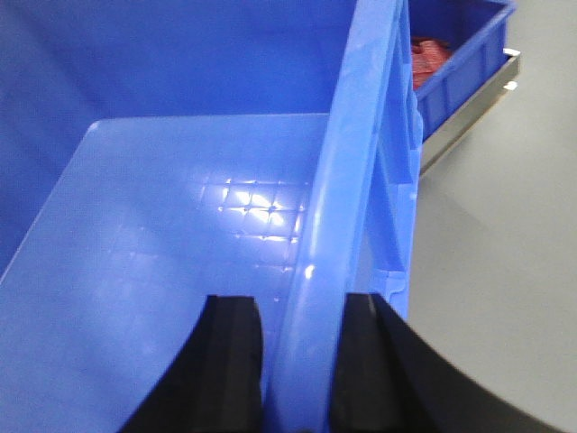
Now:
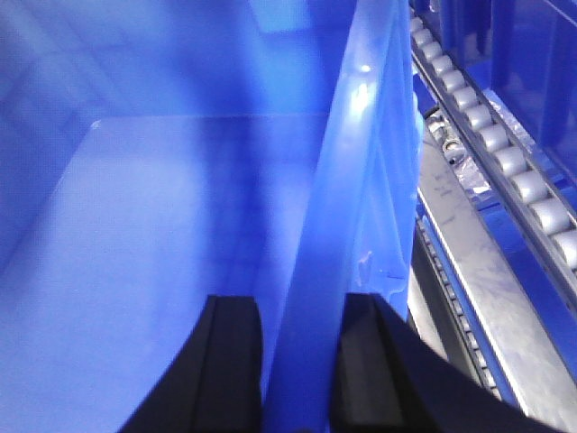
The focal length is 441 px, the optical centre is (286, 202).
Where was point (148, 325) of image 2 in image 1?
[149, 324]
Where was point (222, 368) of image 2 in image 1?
on the gripper
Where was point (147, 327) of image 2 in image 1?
[148, 327]
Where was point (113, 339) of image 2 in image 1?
[114, 339]
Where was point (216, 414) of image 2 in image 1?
on the gripper
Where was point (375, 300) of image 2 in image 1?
on the gripper
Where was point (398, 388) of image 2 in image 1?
on the gripper
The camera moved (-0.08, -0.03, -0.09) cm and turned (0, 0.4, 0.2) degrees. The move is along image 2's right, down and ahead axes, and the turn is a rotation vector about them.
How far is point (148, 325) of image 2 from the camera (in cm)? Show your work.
Same point in image 1: (149, 324)
Lens distortion: small
Corrected for the turn = (149, 324) rotated by (0, -0.4, -0.2) degrees = (146, 325)
Disparity in x = 146 − 148 = -2 px, too small to triangulate
Estimated depth ≈ 29.7 cm
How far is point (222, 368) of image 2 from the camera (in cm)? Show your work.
Same point in image 1: it moves with the camera, so can't triangulate
Estimated depth ≈ 8.1 cm
